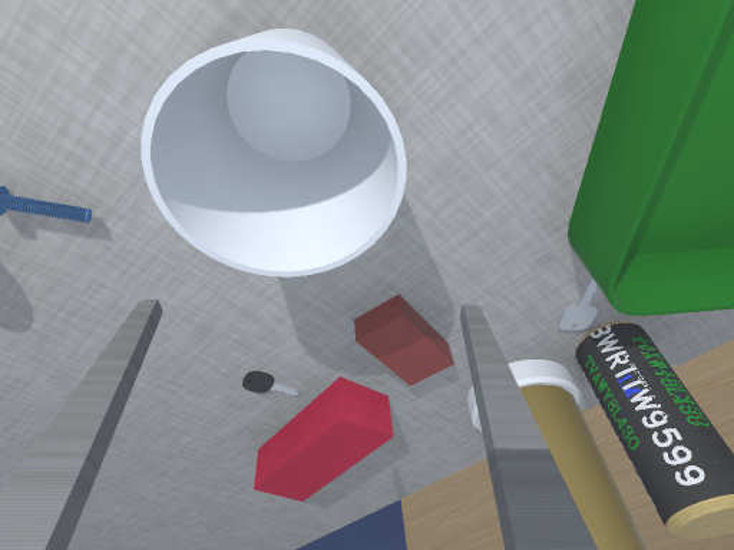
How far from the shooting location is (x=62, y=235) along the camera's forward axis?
0.259 m

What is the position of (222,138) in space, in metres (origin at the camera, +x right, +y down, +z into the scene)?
(-0.066, -0.062, 0.209)

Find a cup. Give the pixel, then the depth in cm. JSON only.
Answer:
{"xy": [274, 155], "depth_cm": 23.2}

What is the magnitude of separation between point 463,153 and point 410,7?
0.250 feet

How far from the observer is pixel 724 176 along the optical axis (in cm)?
26.2

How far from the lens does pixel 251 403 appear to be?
375 millimetres

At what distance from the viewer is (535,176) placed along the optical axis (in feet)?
0.841

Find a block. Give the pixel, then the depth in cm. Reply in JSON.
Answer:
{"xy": [403, 340], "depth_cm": 30.8}

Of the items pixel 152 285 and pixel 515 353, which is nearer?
pixel 152 285

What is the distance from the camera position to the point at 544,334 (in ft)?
1.135

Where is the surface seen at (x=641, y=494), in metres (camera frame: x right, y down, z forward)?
(1.326, 1.063, 2.213)

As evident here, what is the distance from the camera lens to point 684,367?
1.543 meters

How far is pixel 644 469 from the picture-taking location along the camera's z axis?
278 mm

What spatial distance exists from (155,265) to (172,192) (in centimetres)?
12.3

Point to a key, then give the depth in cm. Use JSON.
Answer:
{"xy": [265, 384], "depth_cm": 35.5}

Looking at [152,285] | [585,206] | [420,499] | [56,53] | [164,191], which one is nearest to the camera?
[164,191]

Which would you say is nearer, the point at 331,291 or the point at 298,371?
the point at 331,291

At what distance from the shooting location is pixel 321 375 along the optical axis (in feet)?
1.178

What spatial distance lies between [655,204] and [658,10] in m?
0.118

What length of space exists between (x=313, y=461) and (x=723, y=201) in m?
0.337

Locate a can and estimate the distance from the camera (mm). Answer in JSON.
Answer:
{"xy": [661, 430], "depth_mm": 276}

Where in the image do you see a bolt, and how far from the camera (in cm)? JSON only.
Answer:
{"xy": [42, 208], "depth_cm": 23.5}
